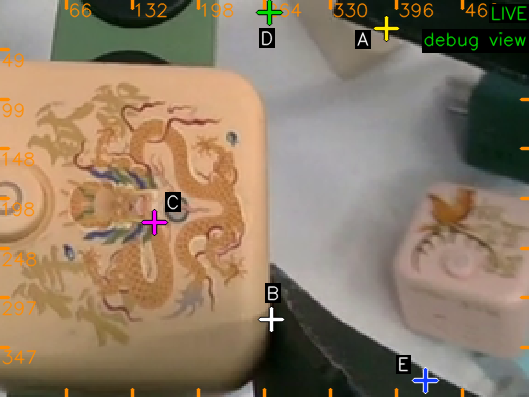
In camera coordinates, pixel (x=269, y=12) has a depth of 39.3 centimetres.
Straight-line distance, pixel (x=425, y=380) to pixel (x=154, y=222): 4.6 centimetres.
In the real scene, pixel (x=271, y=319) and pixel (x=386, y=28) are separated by 18.2 centimetres, point to point.
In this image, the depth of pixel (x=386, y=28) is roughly 27.8 centimetres.
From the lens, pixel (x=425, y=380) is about 9.3 centimetres away.
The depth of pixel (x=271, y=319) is 12.3 centimetres.
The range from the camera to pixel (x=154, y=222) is 11.4 centimetres.
